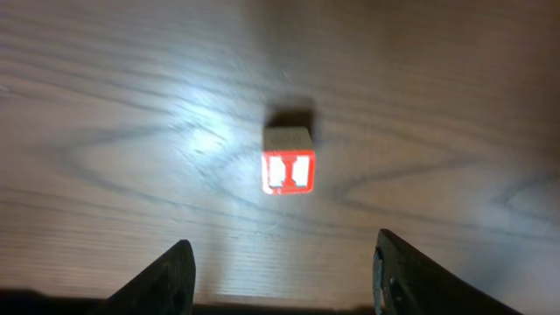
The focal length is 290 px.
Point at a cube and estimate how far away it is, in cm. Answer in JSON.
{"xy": [289, 153], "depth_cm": 15.6}
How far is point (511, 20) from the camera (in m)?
0.16
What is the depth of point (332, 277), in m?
0.27
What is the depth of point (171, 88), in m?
0.17
